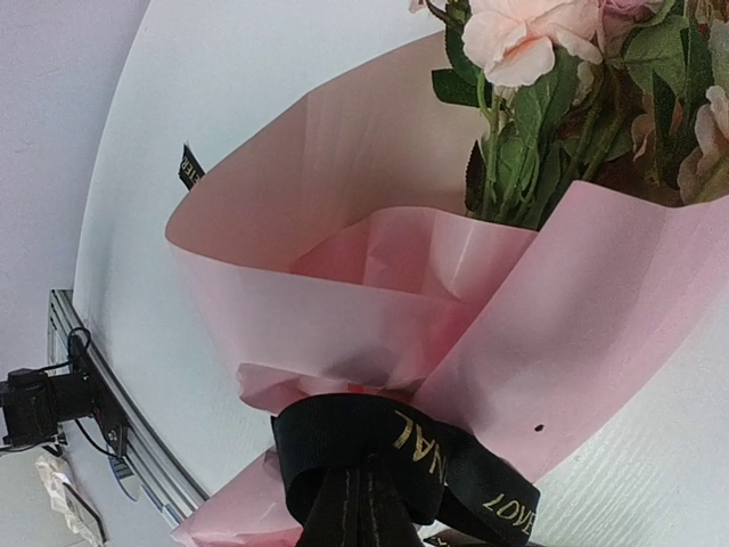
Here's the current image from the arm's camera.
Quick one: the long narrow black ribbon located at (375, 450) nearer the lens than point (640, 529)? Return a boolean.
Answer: True
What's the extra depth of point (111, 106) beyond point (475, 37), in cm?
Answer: Around 31.3 centimetres
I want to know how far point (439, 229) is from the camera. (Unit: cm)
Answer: Around 15.0 centimetres
